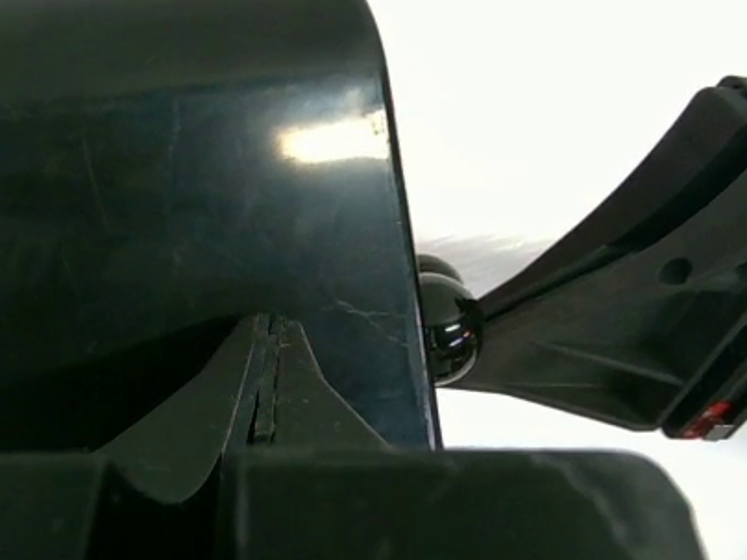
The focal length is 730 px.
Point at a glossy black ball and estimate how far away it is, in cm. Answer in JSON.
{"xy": [452, 326], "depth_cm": 19.6}
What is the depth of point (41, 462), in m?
0.03
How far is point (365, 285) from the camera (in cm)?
15.6
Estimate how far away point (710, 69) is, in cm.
39.8
